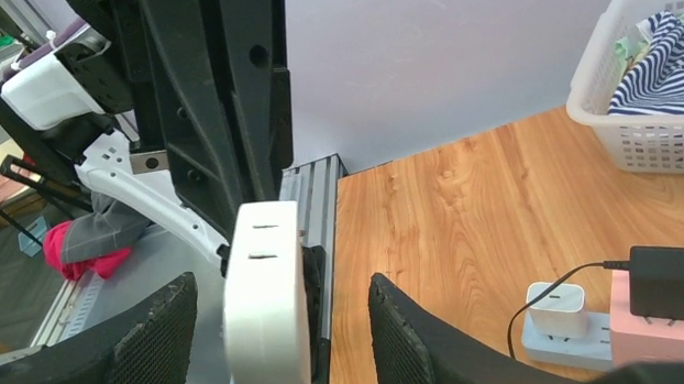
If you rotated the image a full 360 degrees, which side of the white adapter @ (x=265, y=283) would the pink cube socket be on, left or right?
right
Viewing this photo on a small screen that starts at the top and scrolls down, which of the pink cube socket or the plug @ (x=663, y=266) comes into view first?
the plug
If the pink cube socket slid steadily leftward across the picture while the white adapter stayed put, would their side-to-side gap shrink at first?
yes
